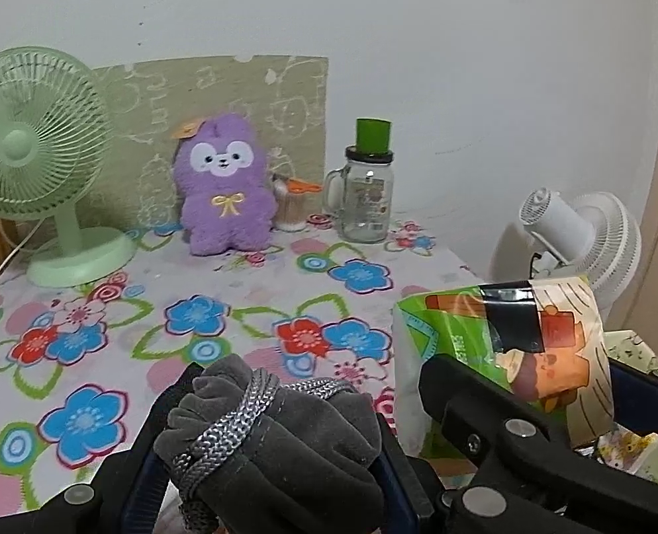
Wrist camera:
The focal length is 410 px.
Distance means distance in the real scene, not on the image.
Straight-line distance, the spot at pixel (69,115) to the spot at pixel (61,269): 221 mm.
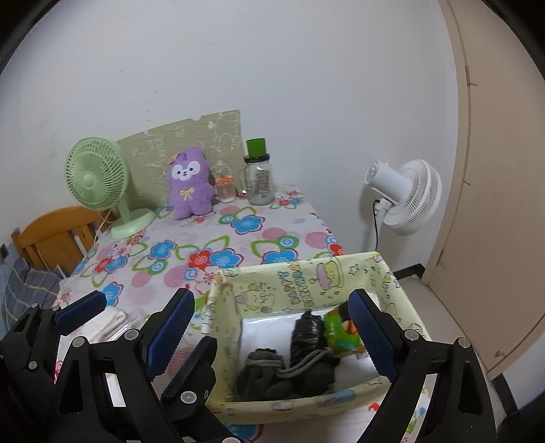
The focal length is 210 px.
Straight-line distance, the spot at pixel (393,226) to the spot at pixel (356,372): 583 mm.
